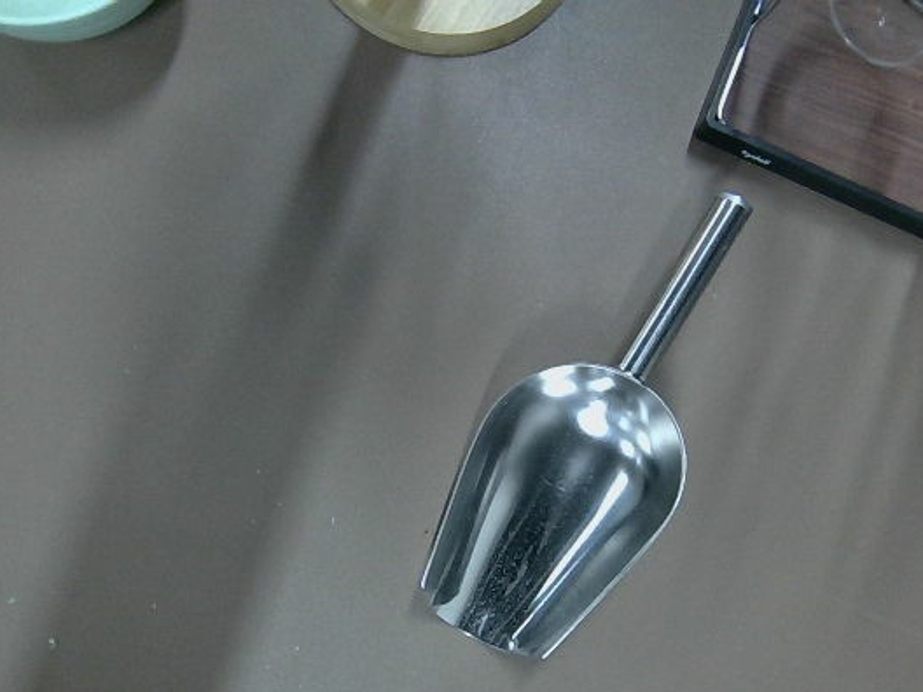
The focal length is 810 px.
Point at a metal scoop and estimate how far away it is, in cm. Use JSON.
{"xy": [569, 481], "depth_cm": 38.3}
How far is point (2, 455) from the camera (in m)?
0.380
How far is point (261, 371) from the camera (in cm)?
39.3
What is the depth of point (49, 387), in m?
0.383
